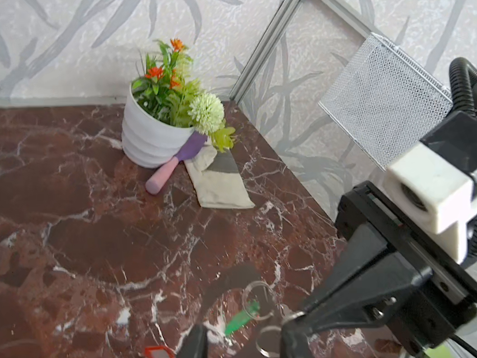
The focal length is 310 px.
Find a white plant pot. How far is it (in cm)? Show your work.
Position in the image: (154, 140)
Edges: (123, 121), (175, 153)
Size in pixels = sqrt((175 - 123)^2 + (153 - 121)^2) = 61 px
Real size ≈ 10.1 cm
Distance = focal length * real size / size in pixels = 310 * 10.1 / 61 = 51.3 cm
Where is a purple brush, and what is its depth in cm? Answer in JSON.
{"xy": [166, 171], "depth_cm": 55.8}
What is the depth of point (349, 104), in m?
0.76
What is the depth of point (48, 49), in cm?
51.6
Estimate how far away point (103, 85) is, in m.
0.64
